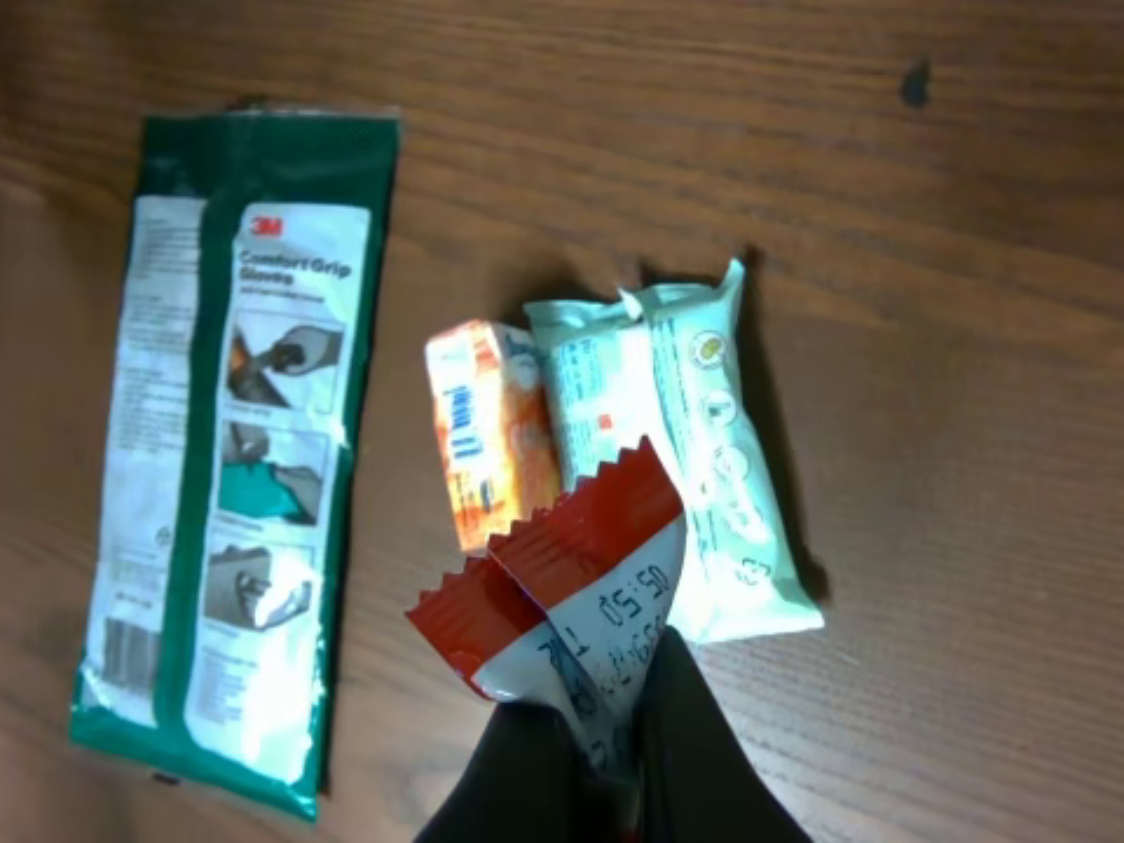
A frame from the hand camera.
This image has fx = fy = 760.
Longest side of the packet at (261, 197) — how long in inches?
Answer:
11.8 in.
What is the distance between the camera and the packet at (261, 197) in inches?
Answer:
12.9 in.
